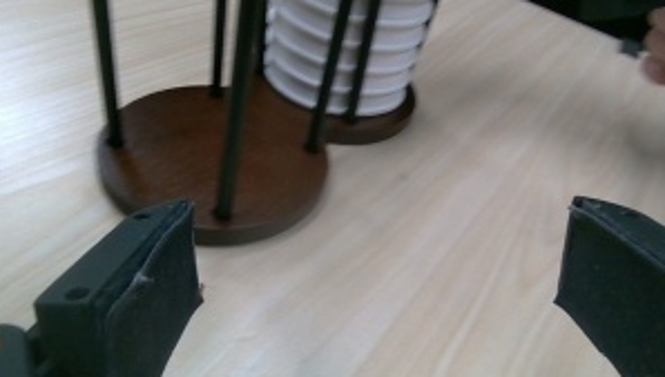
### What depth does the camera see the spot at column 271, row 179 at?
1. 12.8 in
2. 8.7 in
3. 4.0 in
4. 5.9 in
2

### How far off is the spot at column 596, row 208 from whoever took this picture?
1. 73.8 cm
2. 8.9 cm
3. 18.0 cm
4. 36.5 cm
2

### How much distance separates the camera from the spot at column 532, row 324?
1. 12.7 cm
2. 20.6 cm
2

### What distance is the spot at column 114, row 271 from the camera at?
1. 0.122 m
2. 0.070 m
2

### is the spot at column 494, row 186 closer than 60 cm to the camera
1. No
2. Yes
2

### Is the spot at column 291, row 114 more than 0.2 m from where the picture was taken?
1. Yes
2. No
1

